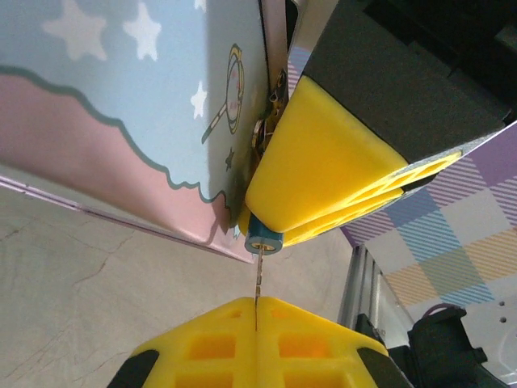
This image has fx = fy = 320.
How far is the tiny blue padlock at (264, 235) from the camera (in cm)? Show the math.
Physical size ≈ 1.0 cm
Edges: (247, 232), (283, 240)
Size in the image = √((283 − 247)² + (240 − 232)²) = 37 px
Depth = focal length × physical size ÷ size in the image = 320 × 1.0 ÷ 37 = 8.6 cm
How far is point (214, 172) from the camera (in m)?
0.074
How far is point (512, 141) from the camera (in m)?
0.531
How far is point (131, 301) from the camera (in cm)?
21.5
